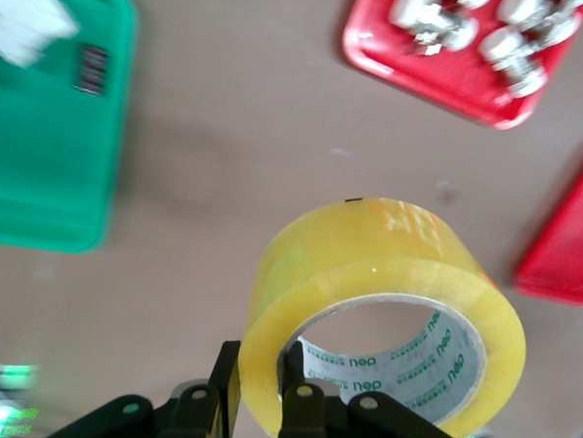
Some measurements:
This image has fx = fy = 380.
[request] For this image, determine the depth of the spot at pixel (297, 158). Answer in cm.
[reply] 55.5 centimetres.
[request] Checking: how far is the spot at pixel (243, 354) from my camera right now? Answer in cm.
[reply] 14.1 centimetres.
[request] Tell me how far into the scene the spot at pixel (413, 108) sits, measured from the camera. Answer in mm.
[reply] 569 millimetres.
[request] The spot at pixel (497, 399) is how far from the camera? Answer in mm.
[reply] 151 millimetres.
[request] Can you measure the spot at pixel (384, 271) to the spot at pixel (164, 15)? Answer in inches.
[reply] 17.1 inches.
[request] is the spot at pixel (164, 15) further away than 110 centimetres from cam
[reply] No.
